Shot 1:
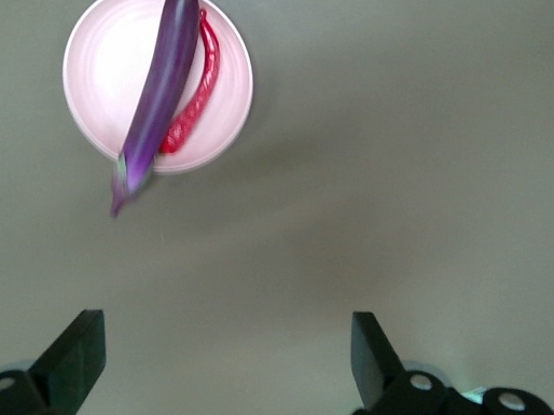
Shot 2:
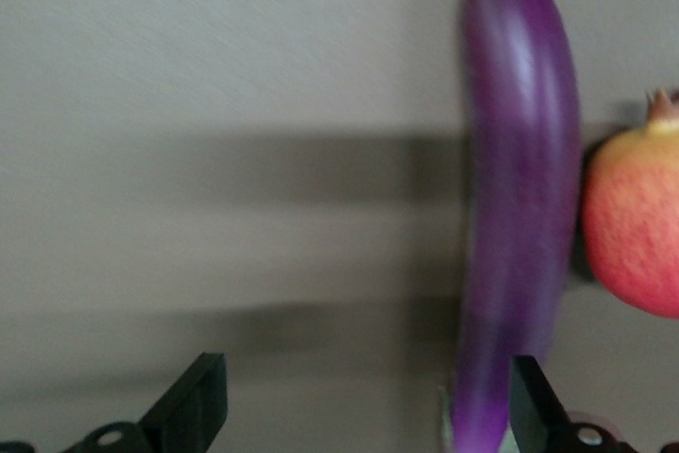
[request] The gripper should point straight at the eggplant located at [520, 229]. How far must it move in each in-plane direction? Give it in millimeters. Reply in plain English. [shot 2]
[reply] 52 mm to the right and 46 mm up, then it's aligned.
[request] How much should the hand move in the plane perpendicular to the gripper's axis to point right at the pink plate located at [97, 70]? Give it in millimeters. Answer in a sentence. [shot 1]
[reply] Adjust 161 mm to the left and 135 mm up.
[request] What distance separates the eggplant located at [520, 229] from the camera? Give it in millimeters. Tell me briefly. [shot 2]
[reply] Maybe 166 mm.
